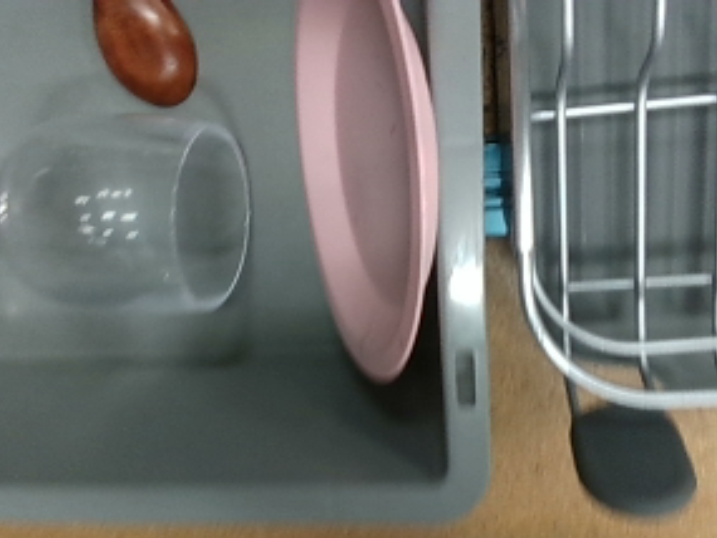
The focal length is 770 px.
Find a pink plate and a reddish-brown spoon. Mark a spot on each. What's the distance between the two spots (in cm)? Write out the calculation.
Pink plate: at (371, 177), depth ~ 31.4 cm
Reddish-brown spoon: at (144, 46), depth ~ 35.0 cm
Offset in the image plane ~ 12.1 cm
Depth offset = 35.0 - 31.4 = 3.6 cm
Straight-line distance = sqrt(offset in the image plane**2 + depth offset**2) = sqrt(12.1**2 + 3.6**2) = 12.6 cm
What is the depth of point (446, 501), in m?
0.278
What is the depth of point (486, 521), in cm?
46.7
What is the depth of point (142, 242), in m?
0.308
